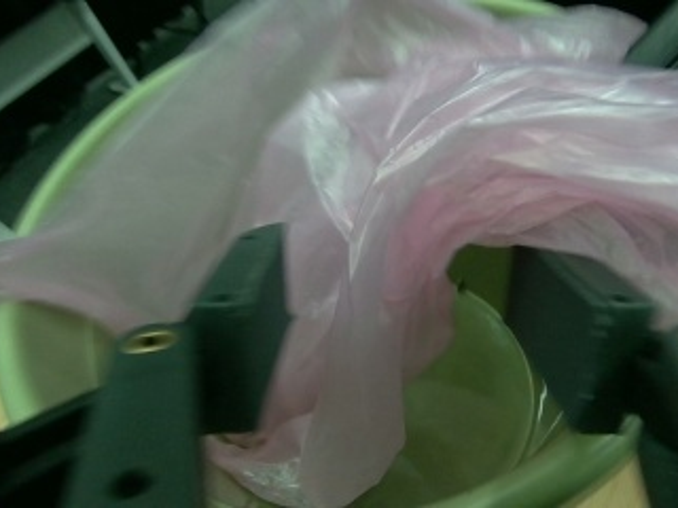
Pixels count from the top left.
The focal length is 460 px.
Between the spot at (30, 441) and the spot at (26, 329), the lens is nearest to the spot at (30, 441).
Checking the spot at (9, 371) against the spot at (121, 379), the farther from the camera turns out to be the spot at (9, 371).
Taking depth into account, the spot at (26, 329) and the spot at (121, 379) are 95 millimetres apart.
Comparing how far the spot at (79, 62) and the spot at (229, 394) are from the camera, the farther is the spot at (79, 62).
